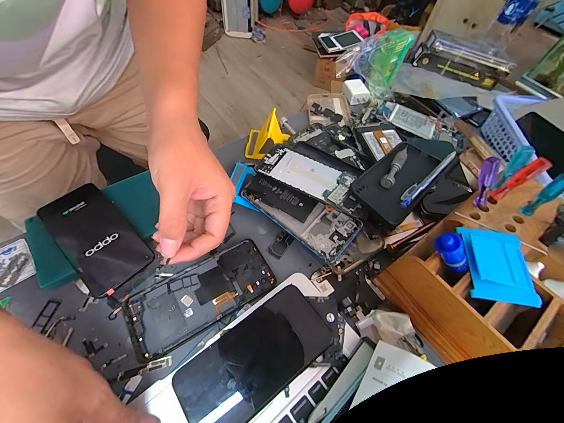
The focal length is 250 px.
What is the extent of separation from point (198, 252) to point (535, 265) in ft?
1.096

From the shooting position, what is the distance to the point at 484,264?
0.756ft

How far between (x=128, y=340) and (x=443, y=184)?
0.493m

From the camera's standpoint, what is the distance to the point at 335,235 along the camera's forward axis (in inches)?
13.28

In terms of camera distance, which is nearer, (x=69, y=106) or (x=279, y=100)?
(x=69, y=106)

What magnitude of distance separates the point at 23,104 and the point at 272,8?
247.4 centimetres

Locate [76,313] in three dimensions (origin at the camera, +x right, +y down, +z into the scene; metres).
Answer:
(-0.233, 0.116, 0.289)

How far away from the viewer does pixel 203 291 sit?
30.7 cm

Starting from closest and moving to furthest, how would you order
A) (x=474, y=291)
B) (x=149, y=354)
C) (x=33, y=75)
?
(x=474, y=291), (x=149, y=354), (x=33, y=75)

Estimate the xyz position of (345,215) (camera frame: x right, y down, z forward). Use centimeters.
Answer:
(8.7, 0.6, 34.7)

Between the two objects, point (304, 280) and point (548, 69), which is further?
point (548, 69)

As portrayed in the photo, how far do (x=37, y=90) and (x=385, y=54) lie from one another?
0.547m

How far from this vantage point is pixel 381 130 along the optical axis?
43.6cm

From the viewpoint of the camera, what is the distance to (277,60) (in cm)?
203.0

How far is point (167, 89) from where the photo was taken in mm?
256

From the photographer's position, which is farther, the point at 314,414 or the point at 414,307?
the point at 414,307

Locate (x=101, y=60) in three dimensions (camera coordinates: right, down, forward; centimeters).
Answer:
(-26.5, -22.2, 37.3)

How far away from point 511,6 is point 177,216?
2.830 ft

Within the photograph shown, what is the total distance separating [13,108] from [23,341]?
1.049 feet

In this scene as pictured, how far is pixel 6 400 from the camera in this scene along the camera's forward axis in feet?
0.531

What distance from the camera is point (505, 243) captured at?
0.250 m

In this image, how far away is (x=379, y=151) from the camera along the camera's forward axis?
1.335ft

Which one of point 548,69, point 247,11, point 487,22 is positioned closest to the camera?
point 548,69
